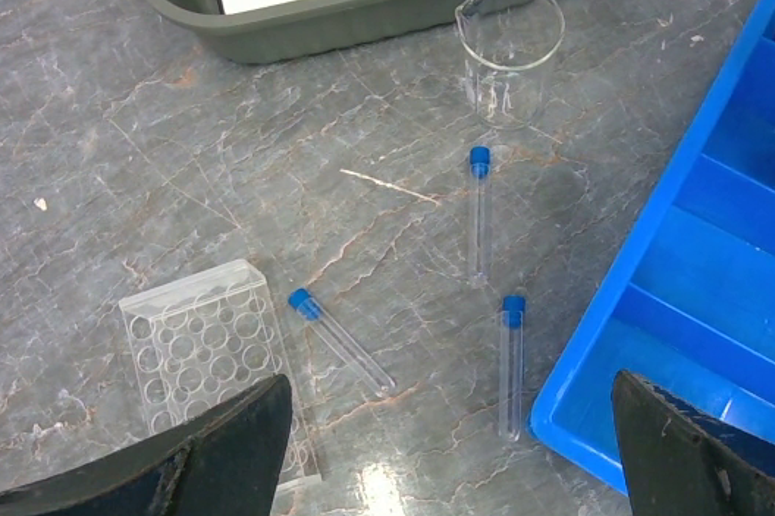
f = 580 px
Question: Which half of the picture would contain the organizer near [203, 330], left or right, after a flip that keeps the top and bottom edges where they are?
Answer: right

Question: Would pushing the glassware near [512, 25] toward the gripper mean moving it rightward in the camera's view?
Answer: no

